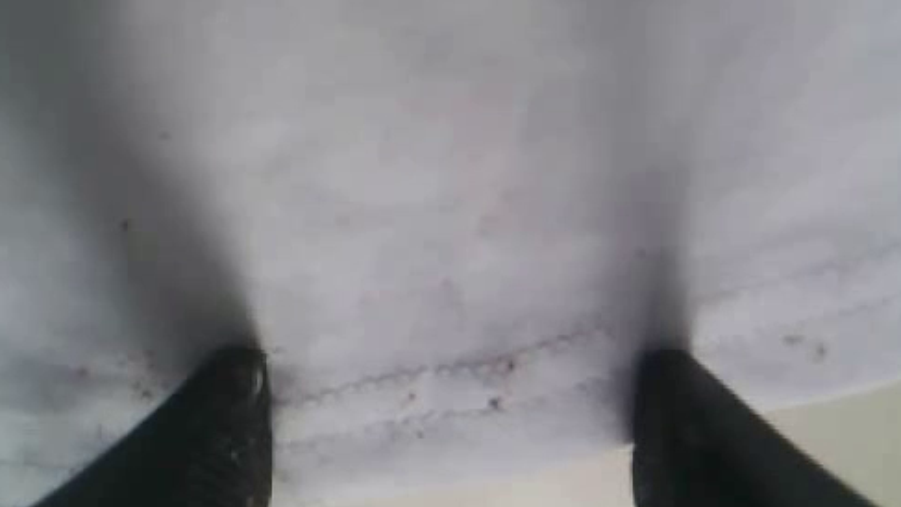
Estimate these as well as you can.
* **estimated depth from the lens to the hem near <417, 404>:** 0.12 m
